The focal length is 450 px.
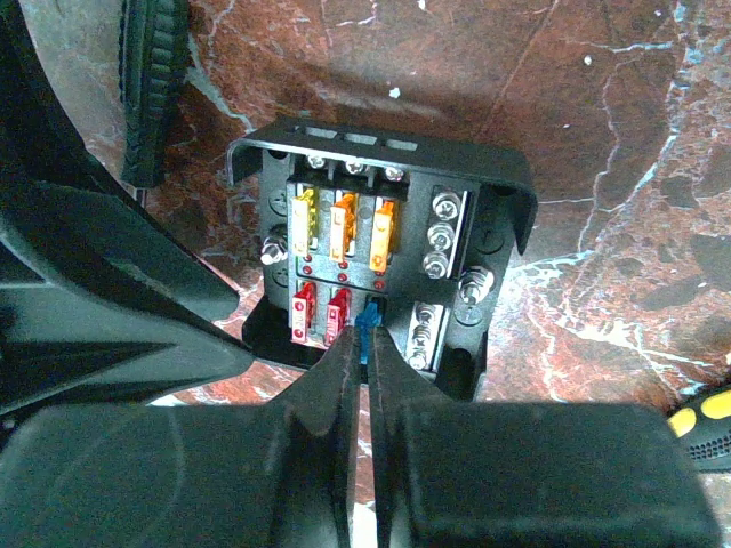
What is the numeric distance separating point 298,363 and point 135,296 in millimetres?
67

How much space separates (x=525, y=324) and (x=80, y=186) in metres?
0.16

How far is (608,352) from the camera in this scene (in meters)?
0.17

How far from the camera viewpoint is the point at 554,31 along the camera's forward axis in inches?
4.77

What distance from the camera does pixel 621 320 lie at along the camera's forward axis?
0.528 ft

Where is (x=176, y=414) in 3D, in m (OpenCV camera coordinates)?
(-0.016, 0.011, 0.036)

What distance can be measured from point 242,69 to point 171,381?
0.11 m

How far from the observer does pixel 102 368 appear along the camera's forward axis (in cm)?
12.5

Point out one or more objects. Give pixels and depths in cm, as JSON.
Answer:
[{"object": "blue fuse", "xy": [367, 316], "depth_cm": 15.0}]

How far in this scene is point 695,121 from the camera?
12.4 centimetres

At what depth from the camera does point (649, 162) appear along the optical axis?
0.434ft

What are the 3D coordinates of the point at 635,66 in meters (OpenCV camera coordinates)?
(0.073, -0.058, 0.121)

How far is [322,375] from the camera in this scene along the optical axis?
0.325 ft

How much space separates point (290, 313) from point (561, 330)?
10.2 centimetres

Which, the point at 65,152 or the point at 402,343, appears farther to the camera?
the point at 402,343

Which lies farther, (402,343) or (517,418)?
(402,343)

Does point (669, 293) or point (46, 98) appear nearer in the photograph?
point (46, 98)

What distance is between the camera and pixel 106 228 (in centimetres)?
13.9
